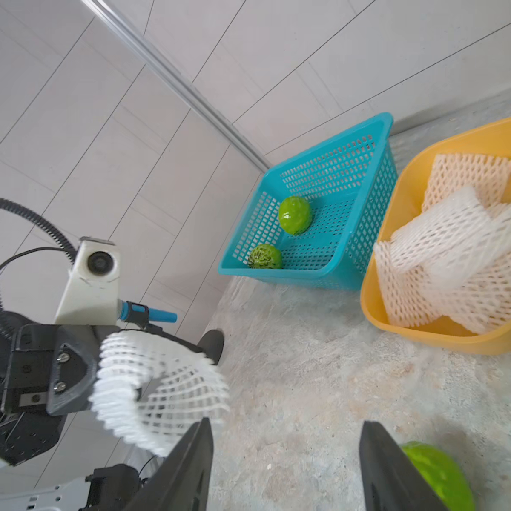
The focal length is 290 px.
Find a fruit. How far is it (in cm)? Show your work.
Position in the image: (296, 210)
Edges: (278, 215), (312, 215)
Size in pixels = 312 - 278 = 34 px
Real size ≈ 7.0 cm
Distance = focal length × real size / size in pixels = 290 × 7.0 / 34 = 59.7 cm
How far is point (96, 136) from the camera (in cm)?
67.0
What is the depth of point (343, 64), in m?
0.516
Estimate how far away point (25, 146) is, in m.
0.606
